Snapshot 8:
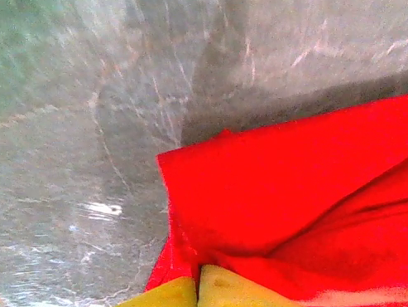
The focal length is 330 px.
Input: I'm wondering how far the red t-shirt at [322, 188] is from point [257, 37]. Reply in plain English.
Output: That's roughly 0.044 meters.
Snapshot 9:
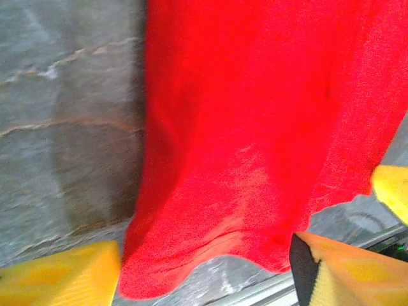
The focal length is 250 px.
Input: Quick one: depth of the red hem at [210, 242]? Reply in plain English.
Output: Estimated at 0.131 meters.
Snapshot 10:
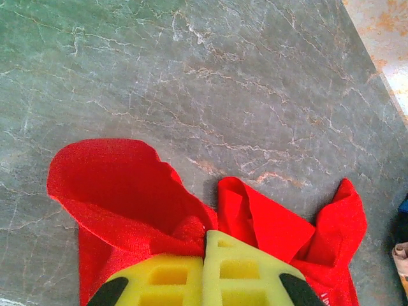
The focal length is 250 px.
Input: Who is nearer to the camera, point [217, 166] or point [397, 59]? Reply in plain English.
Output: Point [217, 166], I think.
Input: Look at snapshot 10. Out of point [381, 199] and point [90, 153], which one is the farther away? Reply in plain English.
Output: Point [381, 199] sits farther back.
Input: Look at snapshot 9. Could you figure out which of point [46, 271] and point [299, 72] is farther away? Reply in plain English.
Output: Point [299, 72], I'd say.
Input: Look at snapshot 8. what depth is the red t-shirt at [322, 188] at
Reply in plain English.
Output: About 0.090 meters.
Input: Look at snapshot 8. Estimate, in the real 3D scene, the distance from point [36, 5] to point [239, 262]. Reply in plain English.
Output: Roughly 0.085 meters in a straight line.
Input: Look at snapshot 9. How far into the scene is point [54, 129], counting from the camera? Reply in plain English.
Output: It's roughly 0.076 meters from the lens.
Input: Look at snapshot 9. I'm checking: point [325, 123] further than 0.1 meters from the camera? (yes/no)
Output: Yes.
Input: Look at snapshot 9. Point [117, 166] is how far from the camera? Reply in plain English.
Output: Roughly 0.092 meters from the viewpoint.
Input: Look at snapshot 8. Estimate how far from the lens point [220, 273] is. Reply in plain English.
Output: Estimated at 0.084 meters.
